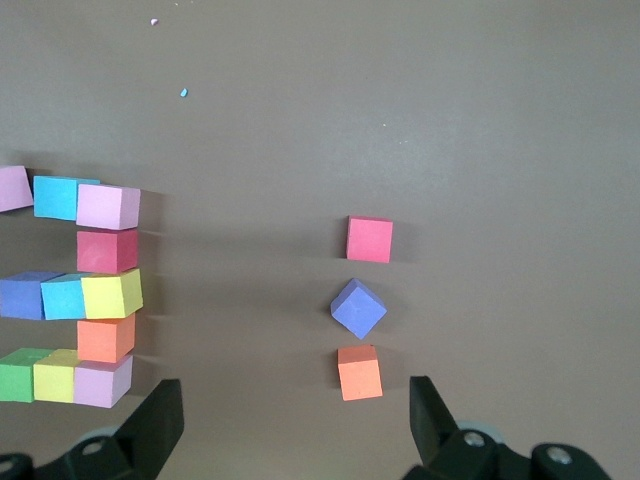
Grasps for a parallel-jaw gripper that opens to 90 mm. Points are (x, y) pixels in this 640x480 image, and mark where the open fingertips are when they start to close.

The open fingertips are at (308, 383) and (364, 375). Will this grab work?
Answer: No

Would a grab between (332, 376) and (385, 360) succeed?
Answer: Yes

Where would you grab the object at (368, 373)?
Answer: [[333, 374], [384, 367]]

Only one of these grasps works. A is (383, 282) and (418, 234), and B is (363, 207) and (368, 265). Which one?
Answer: B

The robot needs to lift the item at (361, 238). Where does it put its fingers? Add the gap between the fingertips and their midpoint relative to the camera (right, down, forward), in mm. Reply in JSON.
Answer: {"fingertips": [[340, 236], [394, 239]], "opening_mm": 80, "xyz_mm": [67, -5, 575]}

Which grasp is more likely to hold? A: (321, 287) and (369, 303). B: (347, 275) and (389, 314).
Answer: B

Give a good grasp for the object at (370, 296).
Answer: [[346, 332], [366, 278]]

